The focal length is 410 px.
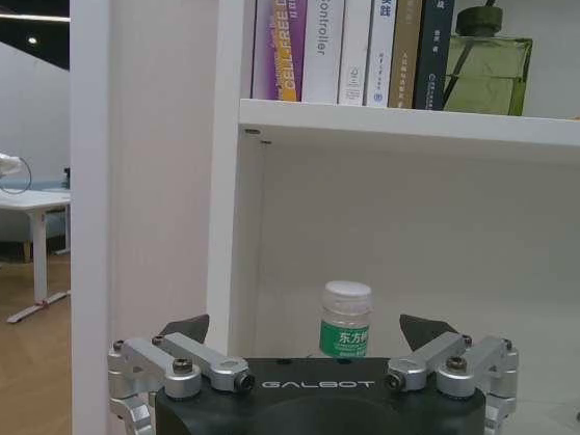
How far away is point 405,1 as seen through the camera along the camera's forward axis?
33.3 cm

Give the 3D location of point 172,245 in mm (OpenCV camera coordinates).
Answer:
(-162, 39, 559)

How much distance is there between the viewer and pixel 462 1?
1.668 feet

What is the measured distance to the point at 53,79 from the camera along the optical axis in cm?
436.6

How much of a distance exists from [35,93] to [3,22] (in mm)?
995

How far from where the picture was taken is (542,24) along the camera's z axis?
51.1 centimetres

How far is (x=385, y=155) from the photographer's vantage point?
1.740ft

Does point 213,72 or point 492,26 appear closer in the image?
point 492,26

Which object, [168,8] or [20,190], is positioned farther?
[20,190]

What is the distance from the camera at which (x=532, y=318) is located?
1.811ft

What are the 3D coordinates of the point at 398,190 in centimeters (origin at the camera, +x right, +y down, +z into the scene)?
(14.1, -3.5, 53.6)

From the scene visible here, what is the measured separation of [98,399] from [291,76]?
1.707 ft

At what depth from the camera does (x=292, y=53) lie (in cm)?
34.7

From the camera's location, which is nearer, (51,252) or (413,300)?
(413,300)

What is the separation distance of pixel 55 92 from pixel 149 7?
464.8 centimetres

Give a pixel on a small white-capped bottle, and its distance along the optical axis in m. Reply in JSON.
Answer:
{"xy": [345, 320], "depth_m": 0.327}

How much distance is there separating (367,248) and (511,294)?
205 mm

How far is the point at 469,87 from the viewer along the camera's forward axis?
402 mm
